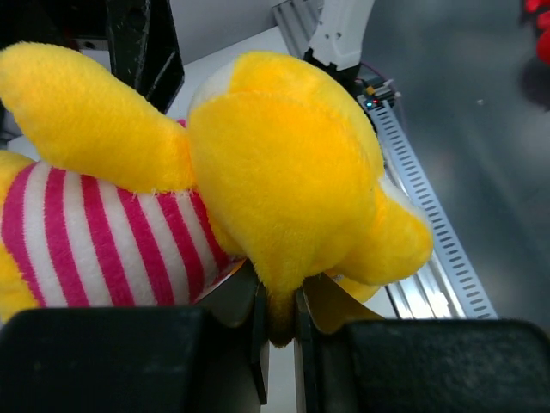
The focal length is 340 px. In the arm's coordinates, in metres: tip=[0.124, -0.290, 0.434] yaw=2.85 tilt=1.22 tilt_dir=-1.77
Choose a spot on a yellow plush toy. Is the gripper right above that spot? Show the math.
Yellow plush toy: at (271, 178)
Where the gripper would land: (281, 250)
Error right in the picture ≈ 0.014 m, after correcting for the viewing angle (in raw pixels, the point is left of the landing spot)
Error up in the picture ≈ 0.005 m
Picture right, in the arm's axes = (cos(yaw), sin(yaw)) = (cos(2.85), sin(2.85)) = (-0.958, 0.287)
Picture up, in the arm's axes = (-sin(yaw), cos(yaw)) = (-0.287, -0.958)
Move = error right × picture right + error up × picture up = 0.014 × (-0.958, 0.287) + 0.005 × (-0.287, -0.958) = (-0.015, -0.001) m
New position = tip + move = (0.124, -0.290) + (-0.015, -0.001) = (0.109, -0.291) m
Length of the move = √((-0.015)² + (-0.001)²) = 0.015 m
Lined up (within 0.02 m)? 0.015 < 0.02, so yes
